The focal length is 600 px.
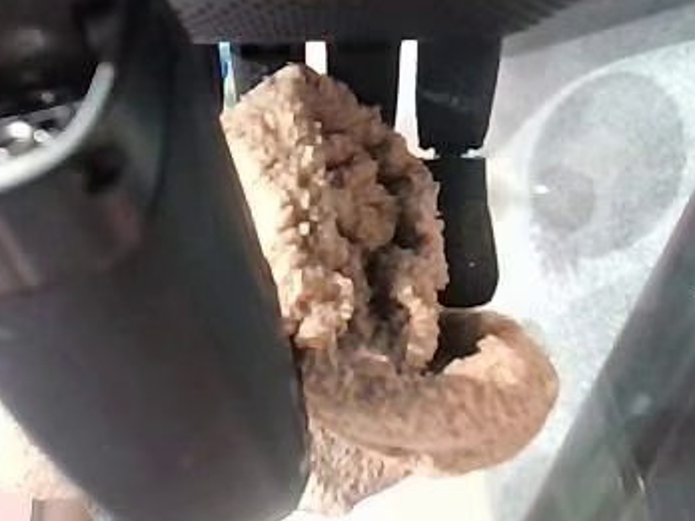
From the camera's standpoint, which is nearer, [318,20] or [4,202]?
[4,202]

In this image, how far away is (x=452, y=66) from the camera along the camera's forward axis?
0.117 metres

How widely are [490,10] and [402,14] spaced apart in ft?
0.038

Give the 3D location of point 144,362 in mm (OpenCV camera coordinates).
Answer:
(-21, 10, 61)

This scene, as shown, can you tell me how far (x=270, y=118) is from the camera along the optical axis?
0.306ft

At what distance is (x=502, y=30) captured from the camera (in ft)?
0.278

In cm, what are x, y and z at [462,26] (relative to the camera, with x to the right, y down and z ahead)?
(1.6, -3.3, 8.3)

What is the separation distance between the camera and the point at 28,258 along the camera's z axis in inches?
1.89

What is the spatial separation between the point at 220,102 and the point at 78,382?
0.064 metres

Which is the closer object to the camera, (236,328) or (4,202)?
(4,202)

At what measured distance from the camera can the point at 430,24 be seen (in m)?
0.082

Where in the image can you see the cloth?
[368,252]

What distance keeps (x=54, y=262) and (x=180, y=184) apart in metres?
0.013

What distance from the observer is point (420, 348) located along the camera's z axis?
8.8 centimetres

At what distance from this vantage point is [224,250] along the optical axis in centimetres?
6.4

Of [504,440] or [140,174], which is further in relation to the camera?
[504,440]

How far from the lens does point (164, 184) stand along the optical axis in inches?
2.08

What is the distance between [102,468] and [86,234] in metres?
0.035
